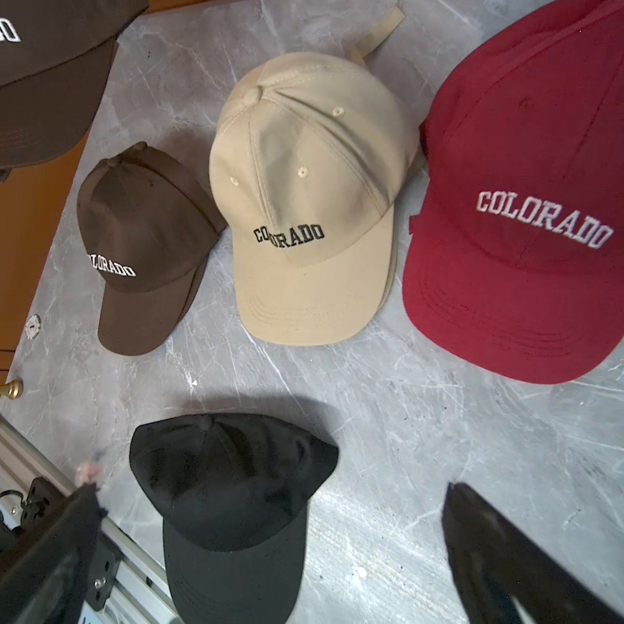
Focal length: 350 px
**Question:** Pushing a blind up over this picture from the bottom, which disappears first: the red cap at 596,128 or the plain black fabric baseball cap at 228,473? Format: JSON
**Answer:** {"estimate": "the plain black fabric baseball cap"}

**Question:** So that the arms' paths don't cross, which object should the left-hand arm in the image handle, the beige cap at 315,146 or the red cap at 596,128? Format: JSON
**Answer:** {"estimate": "the beige cap"}

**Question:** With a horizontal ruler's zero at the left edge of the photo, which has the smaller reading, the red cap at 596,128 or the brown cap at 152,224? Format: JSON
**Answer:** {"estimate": "the brown cap"}

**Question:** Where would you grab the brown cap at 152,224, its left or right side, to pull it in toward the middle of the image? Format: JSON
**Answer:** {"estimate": "right"}

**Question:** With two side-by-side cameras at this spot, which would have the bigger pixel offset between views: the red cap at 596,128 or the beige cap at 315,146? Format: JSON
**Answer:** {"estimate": "the red cap"}

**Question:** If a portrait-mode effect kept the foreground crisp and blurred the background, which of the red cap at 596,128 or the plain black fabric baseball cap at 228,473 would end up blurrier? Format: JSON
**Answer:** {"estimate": "the plain black fabric baseball cap"}

